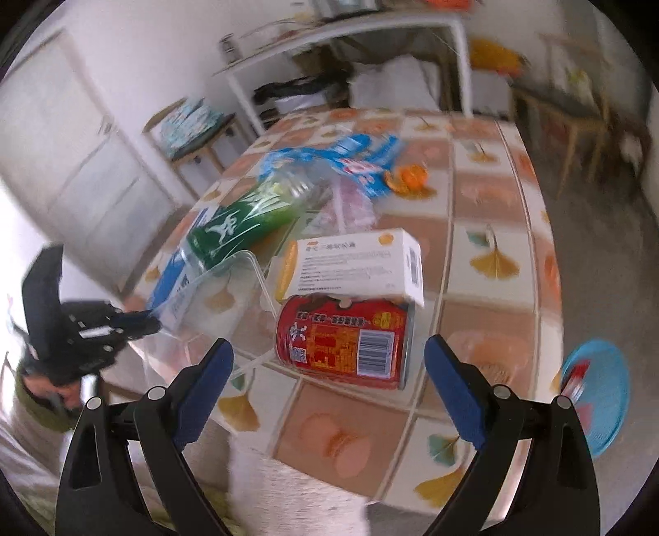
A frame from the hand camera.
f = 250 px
camera to the can at <344, 340> distance pls
Tell me briefly.

Roughly 148 mm from the viewpoint.

Determine the distance from the surface at <379, 436> to the can at <344, 340>. Tell me briefly.

87 mm

Which of the surface at <447, 191> and the surface at <171, 205> is the camera farther from? Tell me briefly.

It would be the surface at <171, 205>.

Is the surface at <428, 184> located more distant from the camera compared to the surface at <482, 105>? (yes/no)

no

What's the z-distance of the surface at <246, 76> from the camera? Tell me briefly.

That's 1416 mm.

i need the depth for the surface at <379, 436>
Tell me briefly.

Depth: 158 mm.

